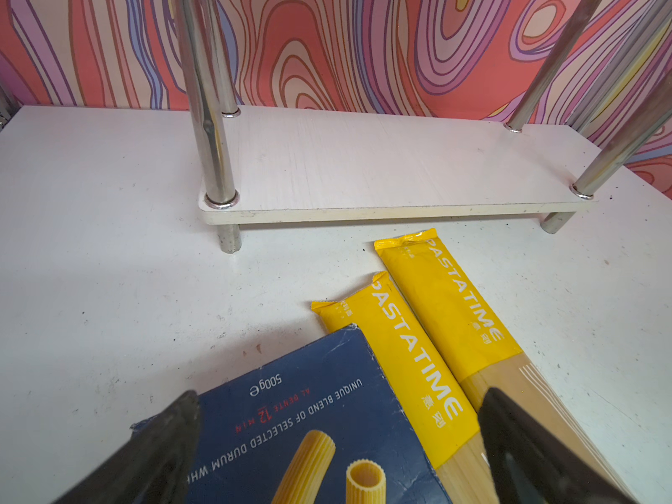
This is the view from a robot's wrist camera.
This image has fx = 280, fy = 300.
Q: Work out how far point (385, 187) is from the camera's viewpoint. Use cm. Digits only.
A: 31.8
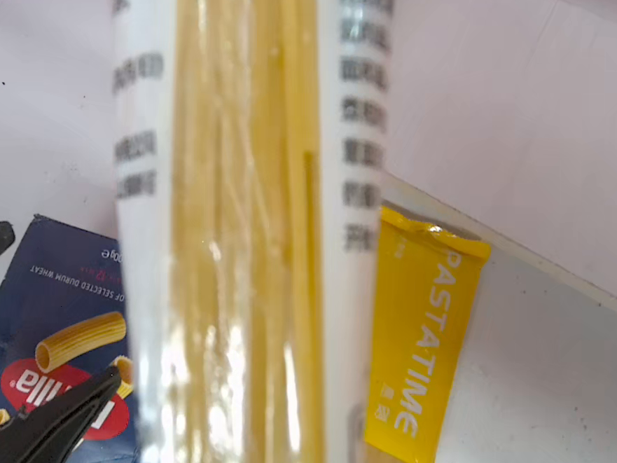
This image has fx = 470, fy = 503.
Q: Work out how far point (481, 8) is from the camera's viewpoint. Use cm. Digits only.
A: 39.1
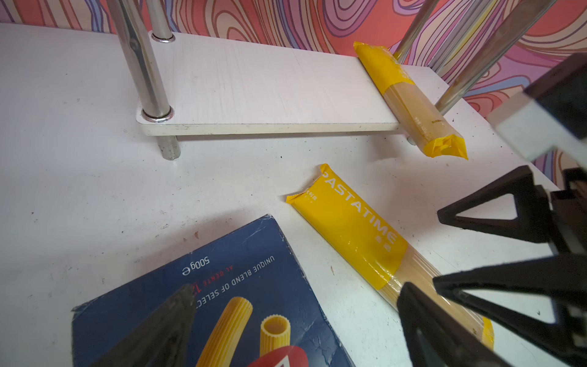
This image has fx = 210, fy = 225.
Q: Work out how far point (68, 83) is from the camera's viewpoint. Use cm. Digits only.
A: 30.1
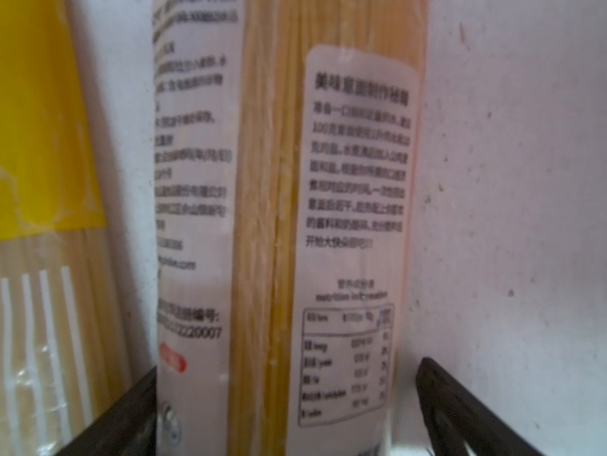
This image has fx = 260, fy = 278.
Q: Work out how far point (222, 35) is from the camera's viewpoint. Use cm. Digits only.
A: 6.2
